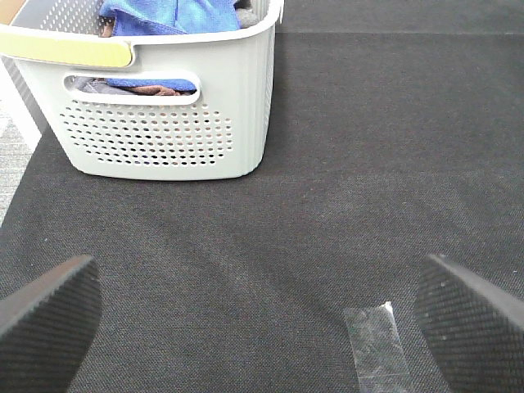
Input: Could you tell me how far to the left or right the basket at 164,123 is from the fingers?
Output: 8.9 cm left
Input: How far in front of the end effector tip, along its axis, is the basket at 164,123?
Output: 28.6 cm
